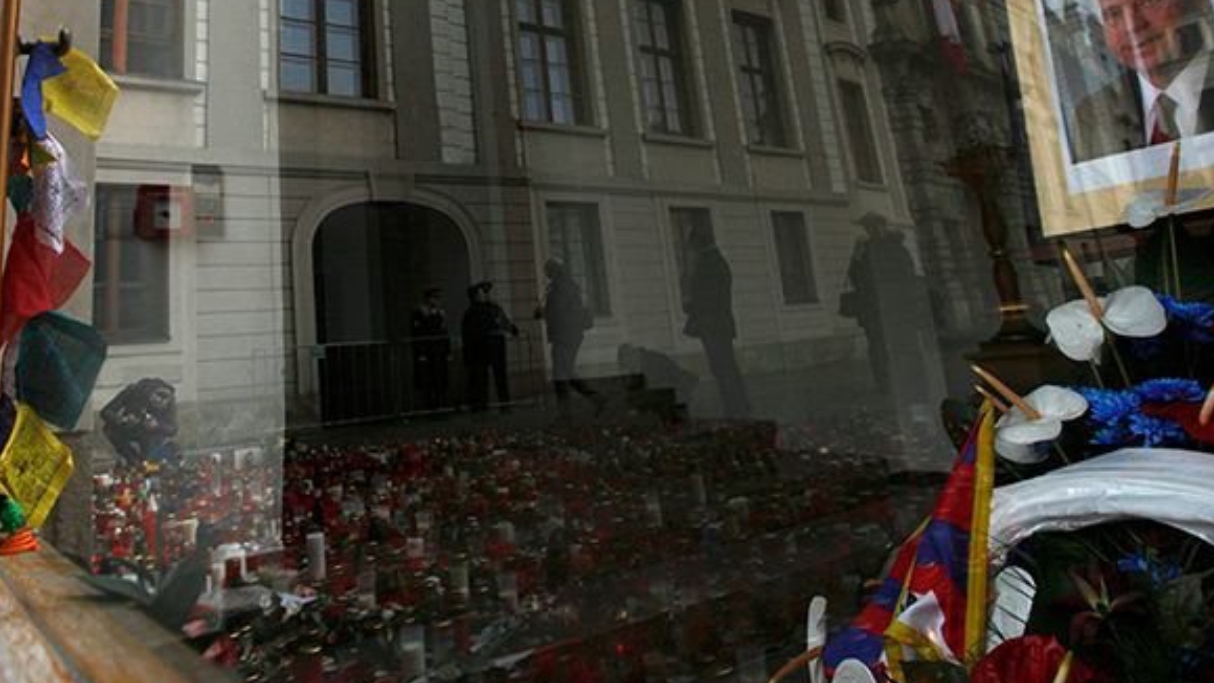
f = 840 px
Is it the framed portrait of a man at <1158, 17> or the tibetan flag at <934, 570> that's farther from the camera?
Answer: The framed portrait of a man.
